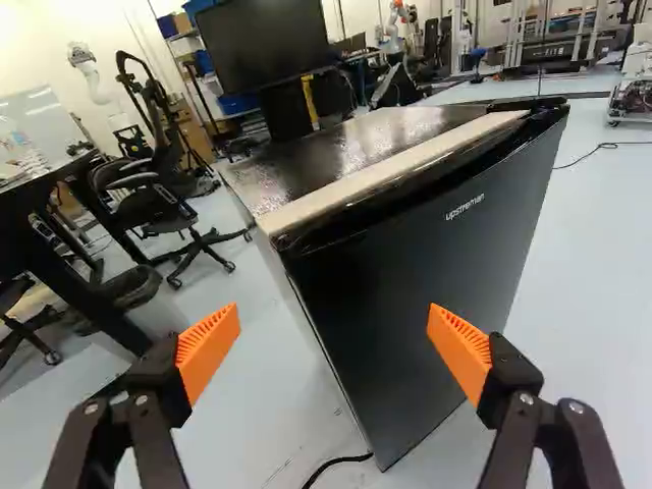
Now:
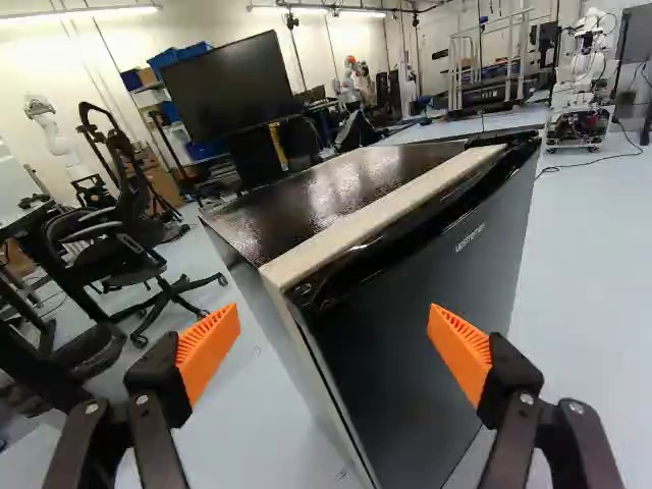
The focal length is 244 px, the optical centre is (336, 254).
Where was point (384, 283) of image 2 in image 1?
[364, 240]
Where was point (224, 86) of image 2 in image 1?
[258, 33]
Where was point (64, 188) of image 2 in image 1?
[107, 138]
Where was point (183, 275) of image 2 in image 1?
[213, 228]
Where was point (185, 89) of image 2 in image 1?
[219, 36]
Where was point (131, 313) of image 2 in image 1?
[168, 258]
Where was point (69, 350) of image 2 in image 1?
[114, 285]
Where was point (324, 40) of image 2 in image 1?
out of view
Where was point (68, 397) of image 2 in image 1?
[114, 324]
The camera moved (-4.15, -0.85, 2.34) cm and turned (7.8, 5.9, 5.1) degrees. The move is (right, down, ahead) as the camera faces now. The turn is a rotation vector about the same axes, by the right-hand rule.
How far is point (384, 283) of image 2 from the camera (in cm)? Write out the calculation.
In image 1: (364, 240)
Lens distortion: small
With the camera's turn undone = (364, 240) rotated by (-7.8, -5.9, -5.1) degrees = (339, 272)
Shift in x = 339 − 384 = -45 px
Pixels from centre = 339 − 336 = 3 px
Depth = (focal length × move right − pixels from centre × move ahead) / shift = (244 × (-4.15) − 3 × 2.34) / (-45) = (-1012.6 − 7.02) / (-45) = -1019.62 / (-45) = 22.7 cm
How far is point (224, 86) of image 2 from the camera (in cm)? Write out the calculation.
In image 1: (258, 33)
Lens distortion: small
With the camera's turn undone = (258, 33) rotated by (-7.8, -5.9, -5.1) degrees = (222, 88)
Shift in x = 222 − 224 = -2 px, too small to triangulate
Depth ≈ 313.1 cm
